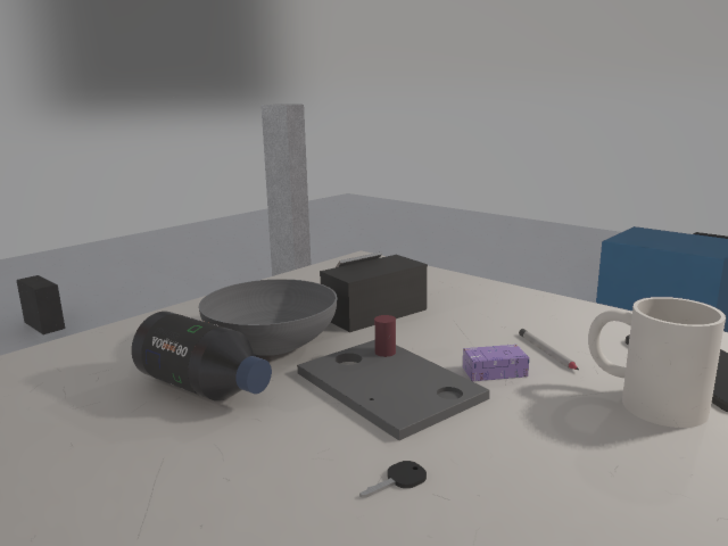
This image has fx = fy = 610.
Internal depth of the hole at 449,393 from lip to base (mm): 4
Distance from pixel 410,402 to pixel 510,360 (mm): 115
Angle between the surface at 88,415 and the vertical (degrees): 90
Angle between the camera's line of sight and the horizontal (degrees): 17
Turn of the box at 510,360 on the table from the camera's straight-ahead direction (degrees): 82
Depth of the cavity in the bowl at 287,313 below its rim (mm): 47
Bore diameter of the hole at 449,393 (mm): 23
